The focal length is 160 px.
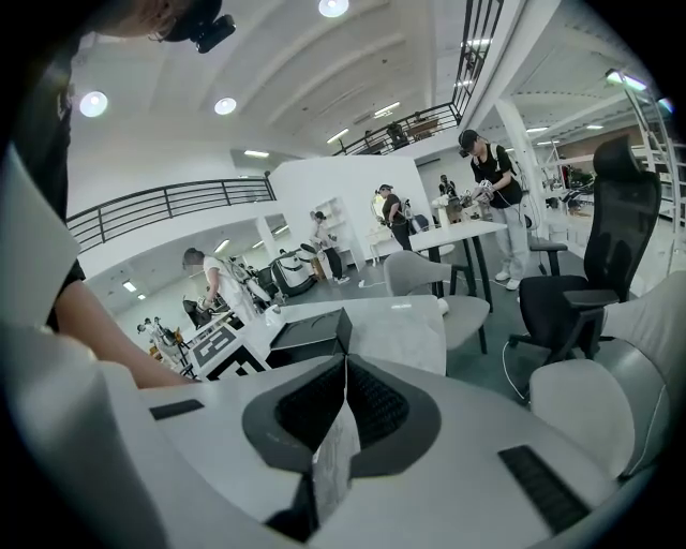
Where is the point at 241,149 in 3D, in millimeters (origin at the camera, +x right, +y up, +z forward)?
(-3368, 4073, 3882)

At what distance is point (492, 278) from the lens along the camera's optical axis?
5.390ft

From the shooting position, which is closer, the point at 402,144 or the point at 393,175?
the point at 393,175

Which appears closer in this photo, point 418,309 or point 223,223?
point 418,309

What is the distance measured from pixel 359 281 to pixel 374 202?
187.4cm

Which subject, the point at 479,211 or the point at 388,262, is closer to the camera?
the point at 388,262

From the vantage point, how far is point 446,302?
0.836 meters

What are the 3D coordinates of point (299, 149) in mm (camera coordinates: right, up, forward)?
(-1922, 5206, 5536)

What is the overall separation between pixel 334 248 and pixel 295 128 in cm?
585.8

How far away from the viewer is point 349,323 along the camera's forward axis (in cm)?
54.9

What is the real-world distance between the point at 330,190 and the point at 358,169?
2.807ft

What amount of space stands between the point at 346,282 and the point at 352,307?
2.834 meters

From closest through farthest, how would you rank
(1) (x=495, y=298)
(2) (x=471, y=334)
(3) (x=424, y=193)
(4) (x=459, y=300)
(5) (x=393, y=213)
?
(2) (x=471, y=334), (4) (x=459, y=300), (1) (x=495, y=298), (5) (x=393, y=213), (3) (x=424, y=193)

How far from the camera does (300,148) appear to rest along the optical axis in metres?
5.574

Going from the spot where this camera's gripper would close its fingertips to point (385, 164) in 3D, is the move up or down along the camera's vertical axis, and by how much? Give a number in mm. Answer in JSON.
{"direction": "up", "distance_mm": 2500}

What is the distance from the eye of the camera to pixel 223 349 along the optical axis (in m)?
0.141

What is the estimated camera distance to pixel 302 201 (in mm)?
4190

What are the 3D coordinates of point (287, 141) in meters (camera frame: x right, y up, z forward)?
(-2.316, 5.349, 5.110)

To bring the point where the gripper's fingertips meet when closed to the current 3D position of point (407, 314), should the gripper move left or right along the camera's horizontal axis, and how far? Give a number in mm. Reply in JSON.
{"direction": "right", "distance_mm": 206}

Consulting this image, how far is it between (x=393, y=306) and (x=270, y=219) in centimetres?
520.5

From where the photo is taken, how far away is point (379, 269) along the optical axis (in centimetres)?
348.3

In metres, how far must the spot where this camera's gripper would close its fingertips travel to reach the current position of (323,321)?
0.439

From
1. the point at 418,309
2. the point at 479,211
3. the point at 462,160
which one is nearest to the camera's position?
the point at 418,309

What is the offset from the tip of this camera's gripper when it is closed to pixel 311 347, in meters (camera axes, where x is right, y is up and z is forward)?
(-0.094, -0.156, 0.333)

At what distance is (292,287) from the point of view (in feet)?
13.219

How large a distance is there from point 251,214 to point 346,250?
9.220 feet

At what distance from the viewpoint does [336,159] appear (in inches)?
134.00
